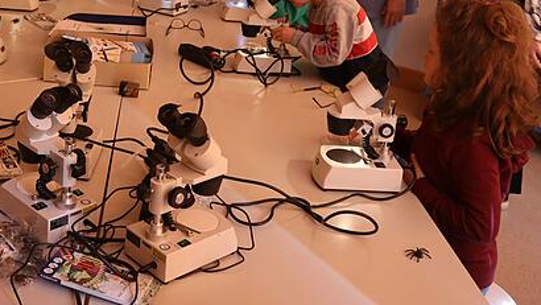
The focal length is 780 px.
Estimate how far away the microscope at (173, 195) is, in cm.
146.0
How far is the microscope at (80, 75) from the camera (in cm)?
180.5
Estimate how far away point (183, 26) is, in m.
3.059
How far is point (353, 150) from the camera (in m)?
1.820
